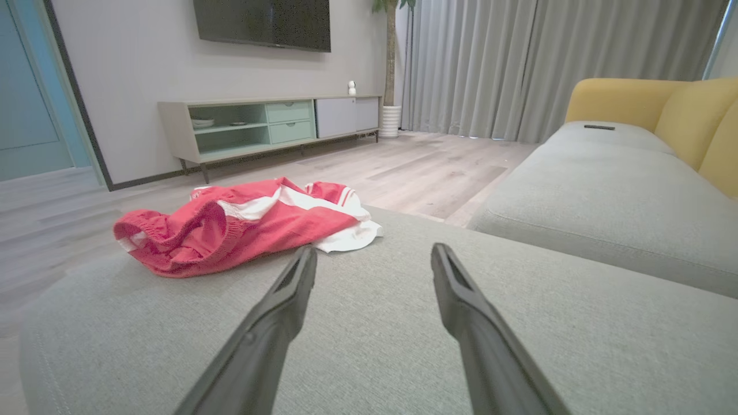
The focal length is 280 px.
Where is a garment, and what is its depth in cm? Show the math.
Position in the image: (239, 222)
Opposite edges: (240, 185), (252, 259)
Size in pixels = sqrt((252 - 240)^2 + (259 - 185)^2) = 75 px
Physical size: about 9.6 cm
Distance = focal length * physical size / size in pixels = 280 * 9.6 / 75 = 35.8 cm
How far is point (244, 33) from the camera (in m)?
2.063
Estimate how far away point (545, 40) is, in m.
2.945
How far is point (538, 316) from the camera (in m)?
0.261
